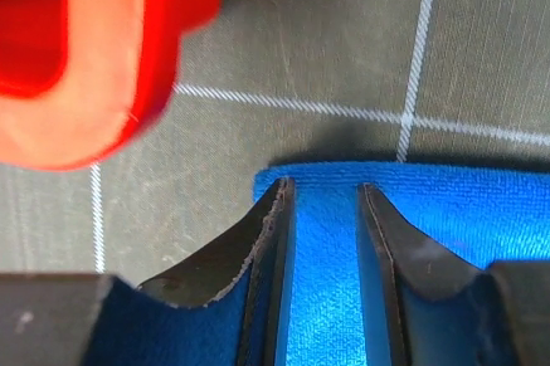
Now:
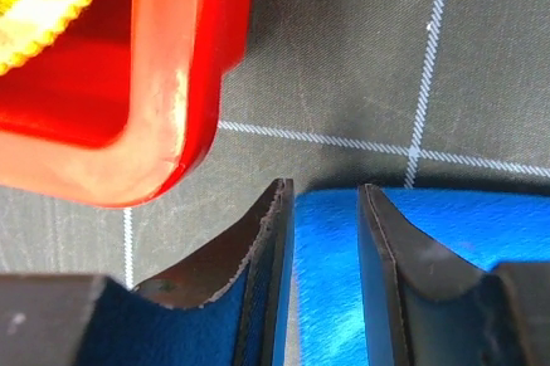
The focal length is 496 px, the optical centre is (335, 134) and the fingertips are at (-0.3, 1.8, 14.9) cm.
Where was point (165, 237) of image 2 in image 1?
[138, 215]
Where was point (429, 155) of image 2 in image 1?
[424, 122]
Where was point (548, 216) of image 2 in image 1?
out of view
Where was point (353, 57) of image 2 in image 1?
[339, 13]
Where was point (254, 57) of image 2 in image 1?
[231, 15]
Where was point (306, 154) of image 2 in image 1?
[289, 122]
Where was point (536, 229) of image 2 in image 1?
[537, 211]
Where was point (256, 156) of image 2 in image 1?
[234, 126]
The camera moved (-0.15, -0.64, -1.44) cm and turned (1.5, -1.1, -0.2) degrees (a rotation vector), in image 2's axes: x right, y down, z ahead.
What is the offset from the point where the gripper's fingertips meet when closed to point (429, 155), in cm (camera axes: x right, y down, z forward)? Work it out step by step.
Same point in image 1: (424, 122)
Lens distortion: small
Without the rotation = (424, 122) rotated by (-1.5, 1.1, 0.2) degrees = (434, 135)
Parallax in y = 135 - 155 = -20 px
Pixels from centre = 135 - 134 = 1 px
Depth = (focal length × move down - pixels from centre × move ahead) / parallax = (496 × (-0.64) - 1 × (-1.44)) / (-20) = (-317.44 - (-1.44)) / (-20) = -316 / (-20) = 15.8 cm
Right of the camera = (x - centre x) × depth / focal length = (429 - 335) × 15.8 / 496 = 3.0 cm
Down from the camera = (y - centre y) × depth / focal length = (155 - 134) × 15.8 / 496 = 0.7 cm
From the fingertips = (right, down, depth) - fingertips = (3.0, 0.7, 15.8) - (-0.3, 1.8, 14.9) = (3.3, -1.1, 0.9) cm
Between the fingers? maybe
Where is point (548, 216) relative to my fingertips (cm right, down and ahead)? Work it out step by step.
Same point in image 1: out of view, so can't triangulate
Depth ≈ 15.6 cm
Right of the camera = (x - centre x) × depth / focal length = (548 - 335) × 15.6 / 496 = 6.7 cm
Down from the camera = (y - centre y) × depth / focal length = (216 - 134) × 15.6 / 496 = 2.6 cm
From the fingertips = (right, down, depth) - fingertips = (6.7, 2.6, 15.6) - (-0.3, 1.8, 14.9) = (7.0, 0.8, 0.7) cm
Between the fingers? no
